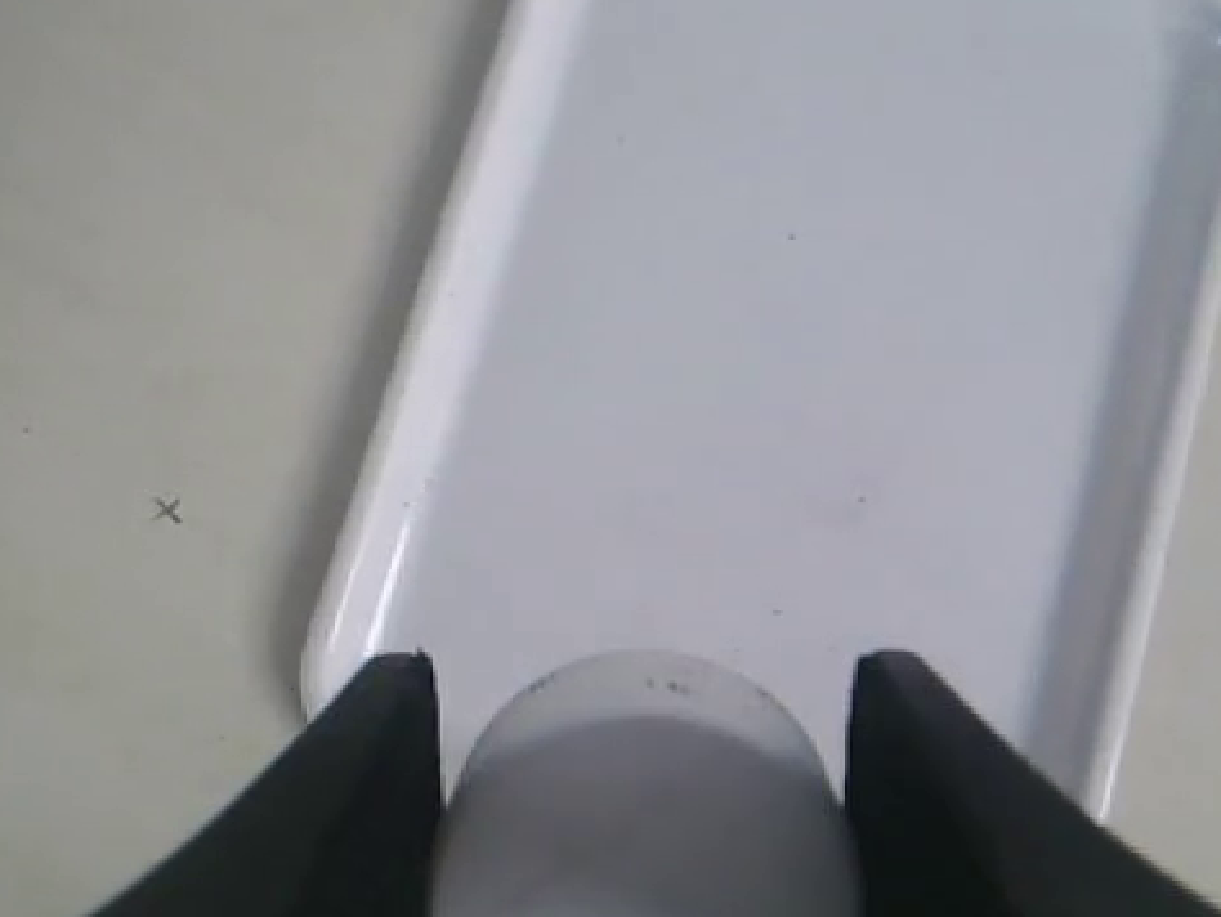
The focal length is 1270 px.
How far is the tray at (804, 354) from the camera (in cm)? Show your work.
Real span ≈ 19.1 cm
Edge pixels: (426, 280), (1184, 445)
Span in the image = sqrt((1184 - 426)^2 + (445 - 280)^2) = 776 px
Distance = focal length * real span / span in the image = 1270 * 19.1 / 776 = 31.3 cm
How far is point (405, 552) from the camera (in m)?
0.32
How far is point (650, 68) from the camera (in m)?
0.34
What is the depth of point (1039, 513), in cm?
31.2
